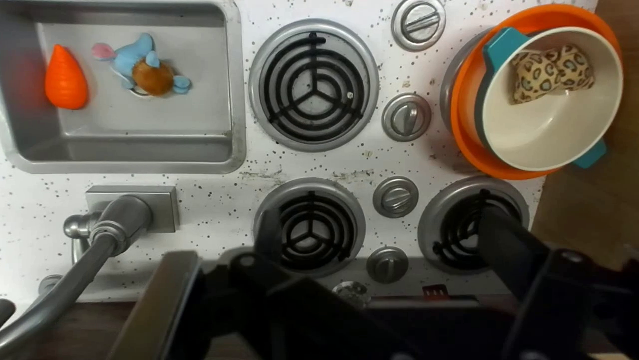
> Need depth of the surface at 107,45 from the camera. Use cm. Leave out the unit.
39
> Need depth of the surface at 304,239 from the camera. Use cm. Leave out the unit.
44
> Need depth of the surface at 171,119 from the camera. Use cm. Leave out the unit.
45
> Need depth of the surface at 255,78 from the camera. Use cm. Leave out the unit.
37
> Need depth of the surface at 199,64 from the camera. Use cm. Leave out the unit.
43
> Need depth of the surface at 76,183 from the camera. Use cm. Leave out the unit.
41
